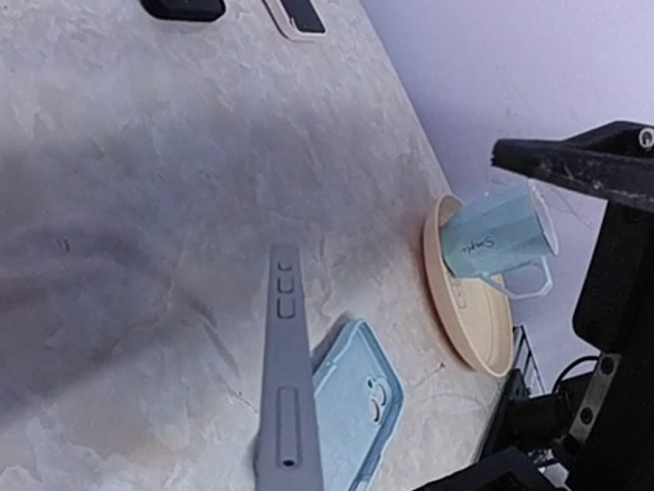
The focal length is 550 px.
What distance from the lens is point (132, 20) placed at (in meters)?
0.294

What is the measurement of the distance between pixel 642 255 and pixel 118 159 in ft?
0.743

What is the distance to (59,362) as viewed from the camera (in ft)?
0.628

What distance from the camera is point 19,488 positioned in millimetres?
158

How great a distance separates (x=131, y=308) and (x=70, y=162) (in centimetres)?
7.2

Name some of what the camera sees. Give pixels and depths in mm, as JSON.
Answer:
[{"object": "phone", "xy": [288, 417], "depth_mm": 96}]

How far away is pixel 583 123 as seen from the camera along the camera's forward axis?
662mm

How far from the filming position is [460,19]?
2.287 ft

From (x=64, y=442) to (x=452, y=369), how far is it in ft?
1.293

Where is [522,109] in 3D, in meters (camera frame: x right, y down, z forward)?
(0.264, -0.183, 0.694)

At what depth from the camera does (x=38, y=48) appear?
22.8 centimetres

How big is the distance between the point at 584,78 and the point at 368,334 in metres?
0.494

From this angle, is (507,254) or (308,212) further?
(507,254)

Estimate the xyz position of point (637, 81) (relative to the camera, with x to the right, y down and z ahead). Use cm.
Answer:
(40.3, -21.4, 61.2)

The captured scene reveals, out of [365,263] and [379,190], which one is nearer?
[365,263]

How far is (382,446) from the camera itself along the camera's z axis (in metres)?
0.342

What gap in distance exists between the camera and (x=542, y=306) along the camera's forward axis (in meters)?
0.753

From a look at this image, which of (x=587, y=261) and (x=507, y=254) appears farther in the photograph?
(x=587, y=261)
